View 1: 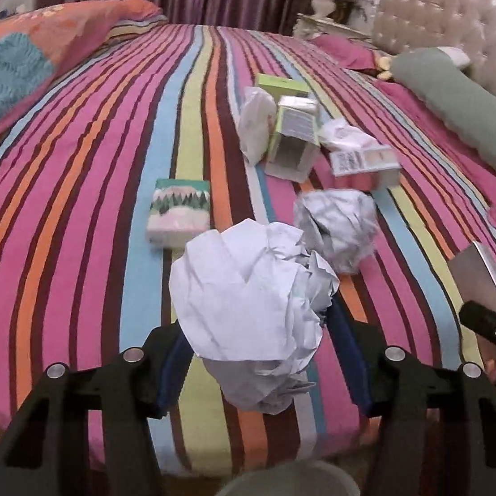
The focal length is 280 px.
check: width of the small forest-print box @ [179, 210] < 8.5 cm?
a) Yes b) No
a
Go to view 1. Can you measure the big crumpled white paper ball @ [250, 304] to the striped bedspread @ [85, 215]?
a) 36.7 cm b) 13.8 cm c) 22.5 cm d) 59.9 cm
c
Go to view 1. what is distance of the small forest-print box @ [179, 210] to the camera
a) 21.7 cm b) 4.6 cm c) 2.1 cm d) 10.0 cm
a
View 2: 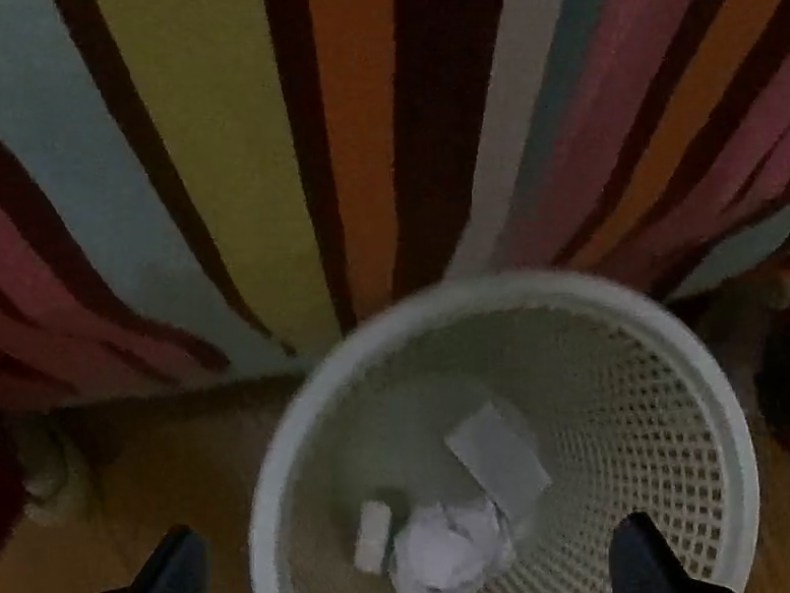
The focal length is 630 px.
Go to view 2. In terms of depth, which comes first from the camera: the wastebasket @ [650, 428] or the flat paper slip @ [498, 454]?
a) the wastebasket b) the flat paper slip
a
